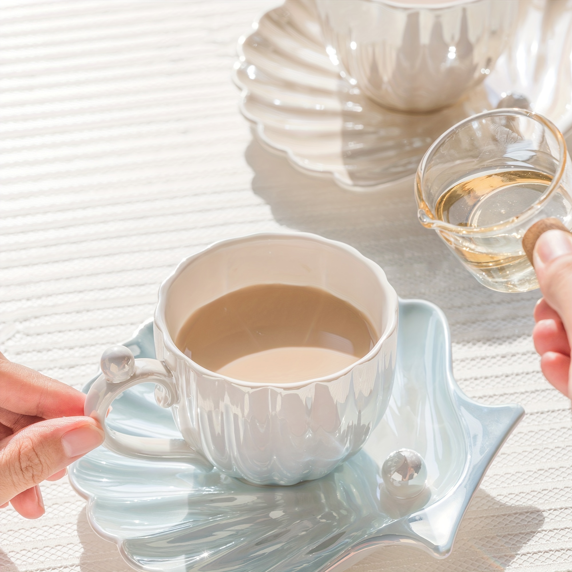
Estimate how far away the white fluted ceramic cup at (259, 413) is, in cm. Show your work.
Edge pixels: (100, 364), (395, 364)
Real size: about 11.2 cm
Apparent size = 395 - 100 = 295 px
Focal length: about 1860 px
Depth = focal length * real size / apparent size = 1860 * 11.2 / 295 = 70.6 cm
